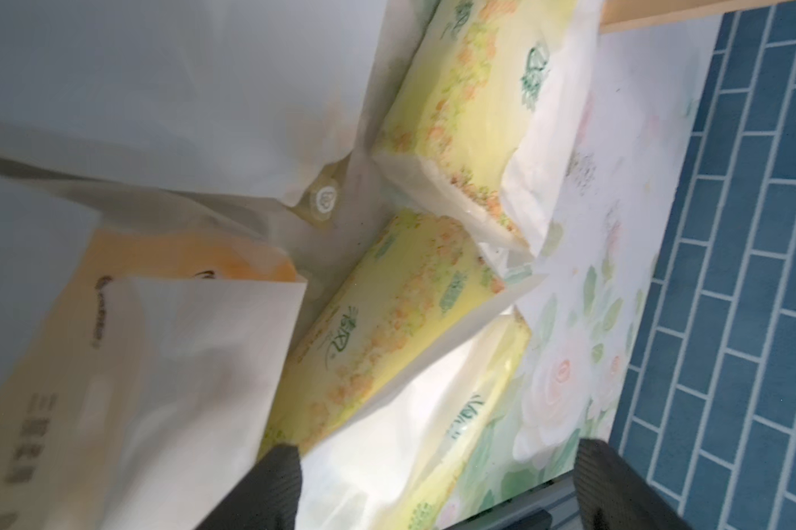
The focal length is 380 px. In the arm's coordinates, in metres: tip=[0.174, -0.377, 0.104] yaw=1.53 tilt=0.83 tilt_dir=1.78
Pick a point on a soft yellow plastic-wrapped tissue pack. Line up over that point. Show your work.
Soft yellow plastic-wrapped tissue pack: at (459, 117)
Where the gripper would land: (334, 364)
Error right in the image ≈ 0.060 m
Error up in the image ≈ 0.073 m
Image right, in the arm's axes = (cos(yaw), sin(yaw)) = (cos(1.53), sin(1.53)) = (0.041, 0.999)
Image up, in the arm's axes = (-sin(yaw), cos(yaw)) = (-0.999, 0.041)
Move = error right * image right + error up * image up = 0.060 * (0.041, 0.999) + 0.073 * (-0.999, 0.041) = (-0.070, 0.063) m
Target = tip + move = (0.174, -0.377) + (-0.070, 0.063) = (0.104, -0.314) m
Length of the move = sqrt((-0.070)^2 + 0.063^2) = 0.094 m
Already lined up (within 0.02 m)? 0.094 >= 0.02, so no
